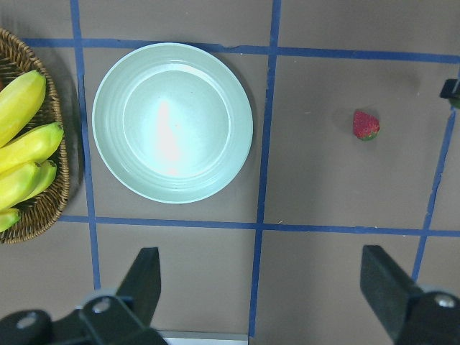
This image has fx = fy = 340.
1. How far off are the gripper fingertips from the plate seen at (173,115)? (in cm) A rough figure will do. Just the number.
30
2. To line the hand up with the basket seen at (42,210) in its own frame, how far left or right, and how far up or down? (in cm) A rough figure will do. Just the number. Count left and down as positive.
[+28, +7]
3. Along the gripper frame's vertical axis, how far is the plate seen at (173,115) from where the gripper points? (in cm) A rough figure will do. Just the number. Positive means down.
-5
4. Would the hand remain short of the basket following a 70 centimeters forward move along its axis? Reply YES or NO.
NO
